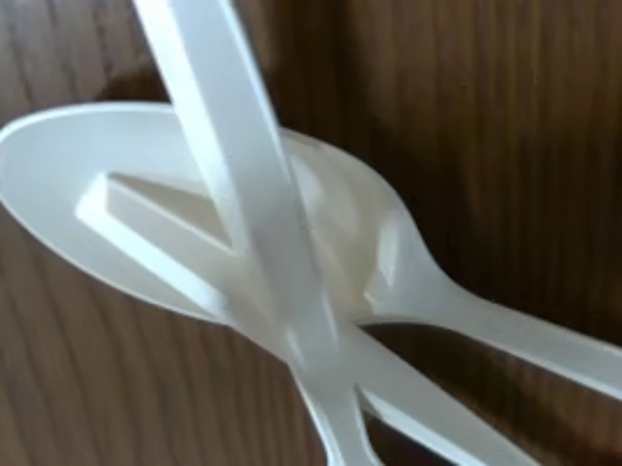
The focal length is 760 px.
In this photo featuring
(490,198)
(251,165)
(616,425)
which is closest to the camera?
(251,165)

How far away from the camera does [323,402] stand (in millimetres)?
120

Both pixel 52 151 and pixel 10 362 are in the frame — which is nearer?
pixel 52 151

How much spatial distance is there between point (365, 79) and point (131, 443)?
84 mm

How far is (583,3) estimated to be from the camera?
0.103 m

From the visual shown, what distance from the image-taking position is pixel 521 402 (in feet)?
0.447

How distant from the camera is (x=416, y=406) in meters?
0.126

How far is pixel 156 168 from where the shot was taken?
0.349ft

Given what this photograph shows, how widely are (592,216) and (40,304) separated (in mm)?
93

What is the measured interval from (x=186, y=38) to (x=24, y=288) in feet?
0.207

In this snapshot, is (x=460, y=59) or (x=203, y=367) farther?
(x=203, y=367)

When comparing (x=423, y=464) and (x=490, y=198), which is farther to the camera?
(x=423, y=464)

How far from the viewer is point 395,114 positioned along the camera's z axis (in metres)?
0.112

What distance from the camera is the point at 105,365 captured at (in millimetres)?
135

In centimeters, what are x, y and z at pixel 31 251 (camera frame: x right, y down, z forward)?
(-4.6, 0.3, 12.4)

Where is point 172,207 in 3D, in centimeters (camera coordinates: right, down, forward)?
(-2.0, -0.4, 10.9)

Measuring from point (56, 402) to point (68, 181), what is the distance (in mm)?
52

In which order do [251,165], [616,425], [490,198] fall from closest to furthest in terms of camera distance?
[251,165], [490,198], [616,425]

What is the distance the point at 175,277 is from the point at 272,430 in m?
0.043

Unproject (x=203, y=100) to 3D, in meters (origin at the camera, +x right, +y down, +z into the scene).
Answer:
(-0.013, -0.015, 0.089)

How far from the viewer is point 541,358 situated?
0.129 meters

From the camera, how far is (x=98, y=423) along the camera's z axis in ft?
0.465
